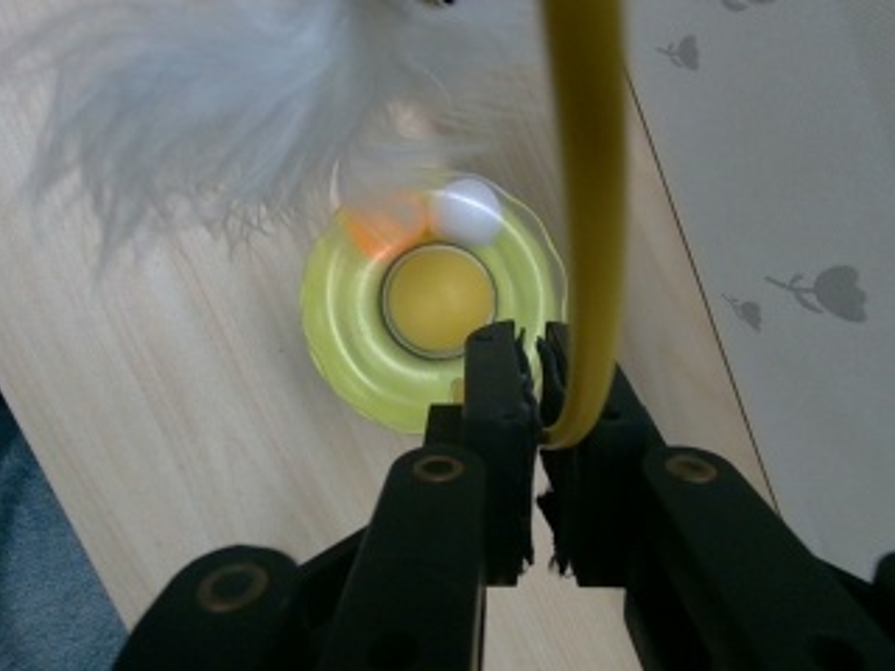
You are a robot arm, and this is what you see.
| the white ball at (468,211) grip opening (cm) | 2 |
| camera-to-white feather at (233,104) distance (cm) | 22 |
